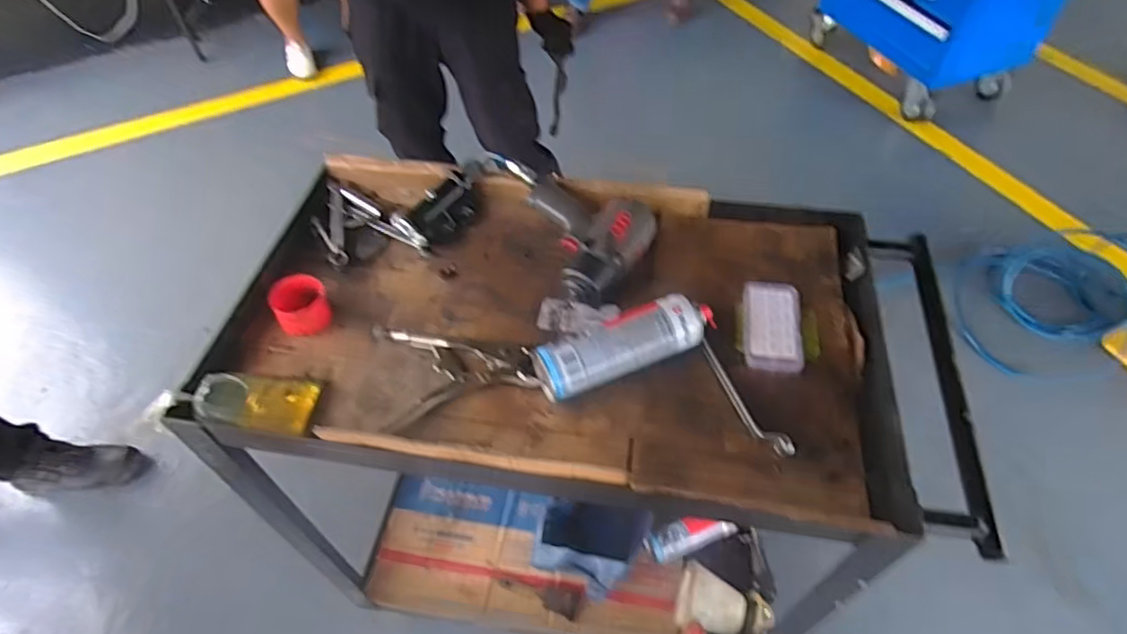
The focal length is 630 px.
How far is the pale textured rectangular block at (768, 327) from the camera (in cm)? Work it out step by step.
Edge pixels: (769, 282), (774, 372)
Real span ≈ 11.2 cm
Apparent span = √((774 - 769)² + (372 - 282)²) = 90 px
Distance from the camera = focal length · real span / apparent span = 630 · 11.2 / 90 = 78.4 cm
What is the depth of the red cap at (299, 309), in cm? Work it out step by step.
Edge pixels: (268, 304), (330, 304)
Real span ≈ 8.0 cm
Apparent span = 330 - 268 = 62 px
Distance from the camera = focal length · real span / apparent span = 630 · 8.0 / 62 = 81.3 cm
